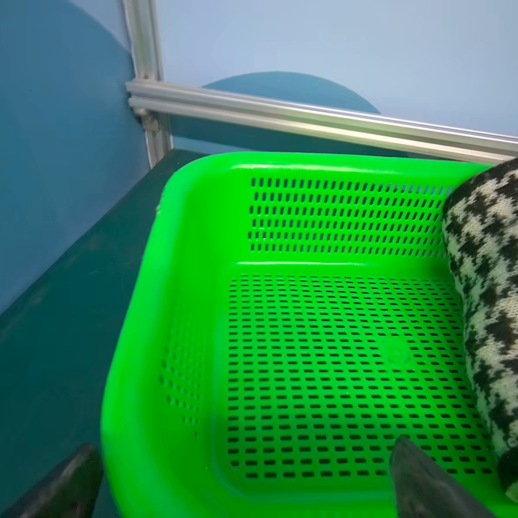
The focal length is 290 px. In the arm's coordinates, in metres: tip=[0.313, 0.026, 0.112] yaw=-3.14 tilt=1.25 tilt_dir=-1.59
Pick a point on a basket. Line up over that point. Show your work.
Basket: pixel (288, 357)
Spot straight below the gripper: (234, 498)
Error right in the picture ~ 0.040 m
Error up in the picture ~ 0.083 m
Picture right, in the arm's axes = (cos(yaw), sin(yaw)) = (cos(-3.14), sin(-3.14)) = (-1.000, -0.002)
Picture up, in the arm's axes = (-sin(yaw), cos(yaw)) = (0.002, -1.000)
Move = error right * picture right + error up * picture up = 0.040 * (-1.000, -0.002) + 0.083 * (0.002, -1.000) = (-0.040, -0.083) m
New position = tip + move = (0.313, 0.026) + (-0.040, -0.083) = (0.273, -0.057) m
Distance to move = sqrt((-0.040)**2 + (-0.083)**2) = 0.092 m
Lined up before the move (within 0.02 m)? 0.092 >= 0.02, so no
